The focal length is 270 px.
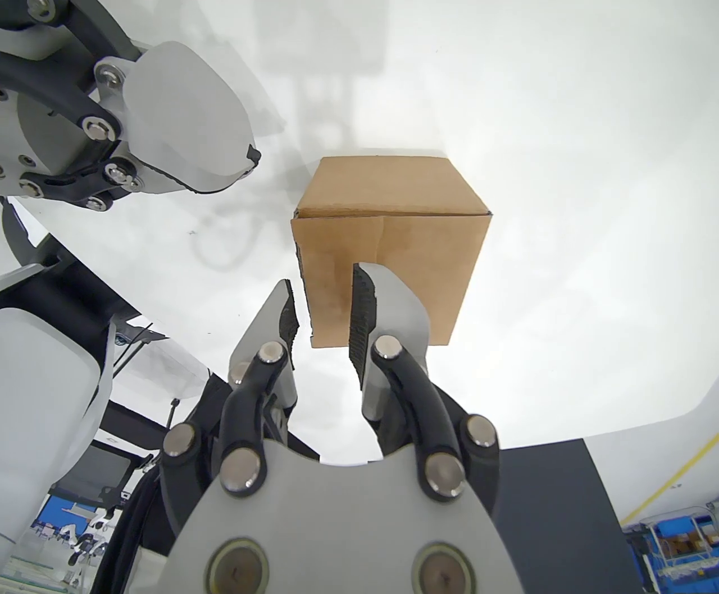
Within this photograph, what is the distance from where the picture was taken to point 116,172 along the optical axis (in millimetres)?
95

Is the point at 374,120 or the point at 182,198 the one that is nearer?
the point at 374,120

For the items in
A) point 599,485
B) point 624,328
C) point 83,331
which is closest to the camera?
point 624,328

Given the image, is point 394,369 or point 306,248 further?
point 306,248

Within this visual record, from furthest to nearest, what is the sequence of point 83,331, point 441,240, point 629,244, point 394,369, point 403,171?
point 83,331, point 629,244, point 403,171, point 441,240, point 394,369

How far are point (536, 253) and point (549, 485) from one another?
0.936 meters

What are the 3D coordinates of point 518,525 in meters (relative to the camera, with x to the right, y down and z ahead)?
(0.464, 0.700, 0.705)

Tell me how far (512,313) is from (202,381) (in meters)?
1.917

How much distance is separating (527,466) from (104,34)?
1.159 meters

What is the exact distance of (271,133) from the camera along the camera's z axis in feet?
0.546

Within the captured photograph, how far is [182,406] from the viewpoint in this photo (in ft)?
6.225

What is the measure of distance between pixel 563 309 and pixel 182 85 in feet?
0.996

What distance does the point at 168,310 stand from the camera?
0.895ft

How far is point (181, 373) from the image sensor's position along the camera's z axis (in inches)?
64.14

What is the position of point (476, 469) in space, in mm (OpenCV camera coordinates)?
(28, 44, 60)

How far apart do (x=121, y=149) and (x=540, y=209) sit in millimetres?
236

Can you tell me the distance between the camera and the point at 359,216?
0.103m

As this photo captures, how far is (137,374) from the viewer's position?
1.676 m

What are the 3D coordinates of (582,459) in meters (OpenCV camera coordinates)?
(0.687, 0.541, 0.749)

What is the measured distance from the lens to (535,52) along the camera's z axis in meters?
0.132

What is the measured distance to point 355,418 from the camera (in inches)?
15.20

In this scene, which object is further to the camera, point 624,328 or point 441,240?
point 624,328

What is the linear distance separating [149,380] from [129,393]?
0.343 meters
